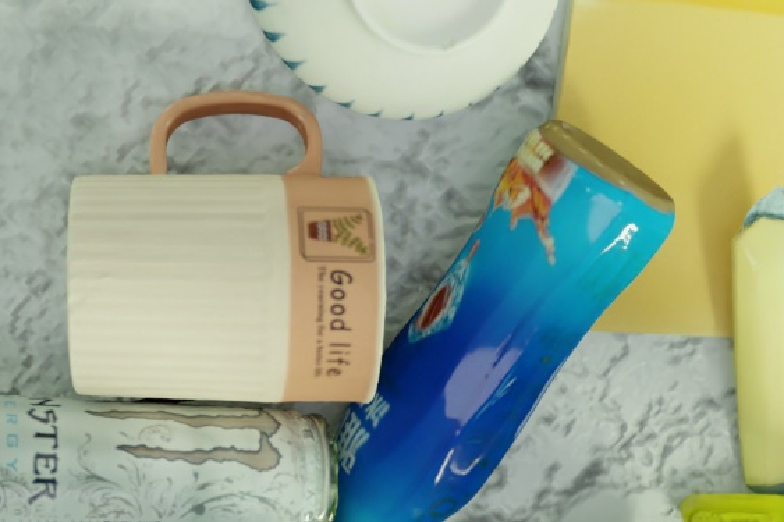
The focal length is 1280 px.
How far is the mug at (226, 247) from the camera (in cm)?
46.5
